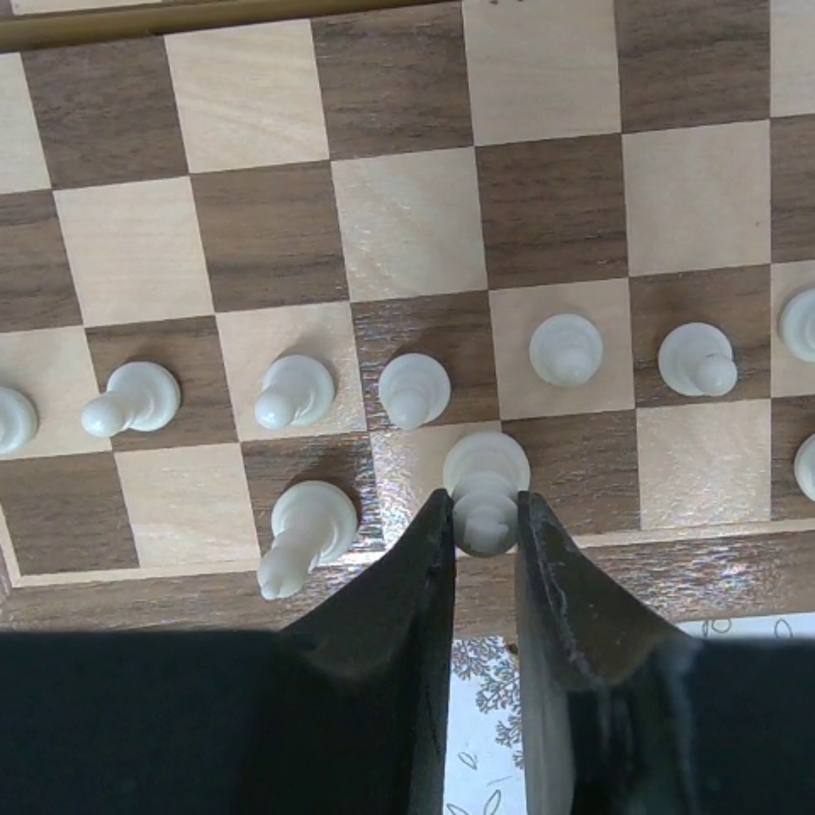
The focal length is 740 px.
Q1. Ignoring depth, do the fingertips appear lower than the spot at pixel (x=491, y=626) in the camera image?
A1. No.

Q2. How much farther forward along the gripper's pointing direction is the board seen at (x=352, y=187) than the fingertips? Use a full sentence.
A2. The gripper's remaining advance to be level with the board seen at (x=352, y=187) is 2 in.

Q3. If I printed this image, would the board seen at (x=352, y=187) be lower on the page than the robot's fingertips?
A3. No.

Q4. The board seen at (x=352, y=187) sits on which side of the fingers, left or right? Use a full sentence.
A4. To grasp the board seen at (x=352, y=187), the jaws have to slide left.

